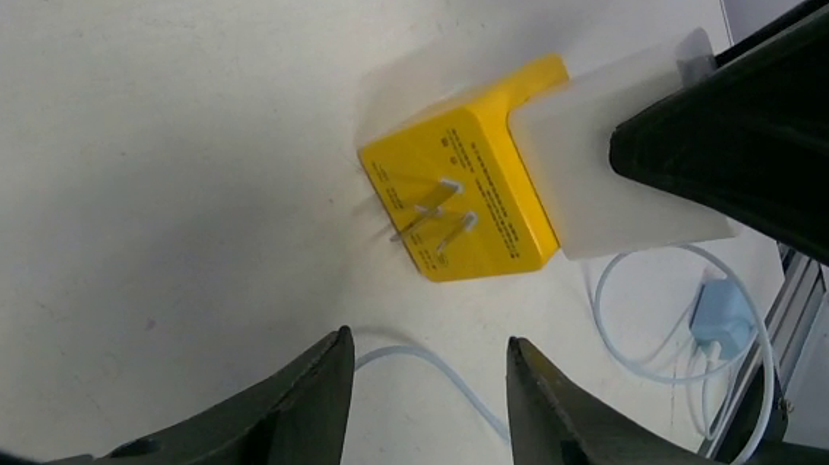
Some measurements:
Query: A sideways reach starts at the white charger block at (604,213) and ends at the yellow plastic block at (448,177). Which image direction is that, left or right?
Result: left
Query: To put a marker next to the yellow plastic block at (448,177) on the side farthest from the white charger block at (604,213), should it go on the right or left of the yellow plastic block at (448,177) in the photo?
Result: left
